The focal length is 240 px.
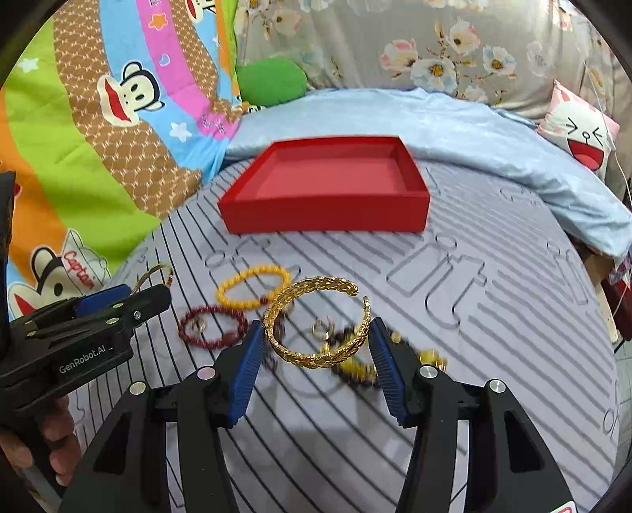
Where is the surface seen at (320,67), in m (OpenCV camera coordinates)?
(0.017, -0.957, 0.894)

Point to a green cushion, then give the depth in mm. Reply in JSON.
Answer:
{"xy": [273, 81], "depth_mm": 845}

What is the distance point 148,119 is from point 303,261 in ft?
1.65

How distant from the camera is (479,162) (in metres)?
0.36

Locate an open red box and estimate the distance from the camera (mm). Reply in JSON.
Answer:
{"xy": [328, 215], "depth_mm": 262}

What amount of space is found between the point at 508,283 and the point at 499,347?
79 millimetres

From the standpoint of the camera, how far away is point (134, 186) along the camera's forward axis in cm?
37.0

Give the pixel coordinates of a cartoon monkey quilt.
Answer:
(99, 130)

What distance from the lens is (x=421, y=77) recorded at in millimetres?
809

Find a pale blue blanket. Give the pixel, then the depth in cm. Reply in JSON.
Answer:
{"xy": [435, 126], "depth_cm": 48.7}

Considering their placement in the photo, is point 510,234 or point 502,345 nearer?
point 502,345

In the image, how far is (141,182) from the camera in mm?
383

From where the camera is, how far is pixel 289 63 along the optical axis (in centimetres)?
87.7

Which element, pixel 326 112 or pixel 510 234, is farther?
pixel 326 112

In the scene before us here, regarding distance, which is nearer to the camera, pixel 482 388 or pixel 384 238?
pixel 482 388

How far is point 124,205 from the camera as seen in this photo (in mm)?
347

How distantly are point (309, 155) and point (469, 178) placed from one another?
1.002ft

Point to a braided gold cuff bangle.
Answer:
[316, 322]

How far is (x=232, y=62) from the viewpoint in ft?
2.43

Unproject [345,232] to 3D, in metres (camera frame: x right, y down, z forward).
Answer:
(0.032, -0.038, 0.276)

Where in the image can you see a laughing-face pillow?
(581,138)

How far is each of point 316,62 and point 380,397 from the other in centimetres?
129.5

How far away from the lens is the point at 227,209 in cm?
27.3
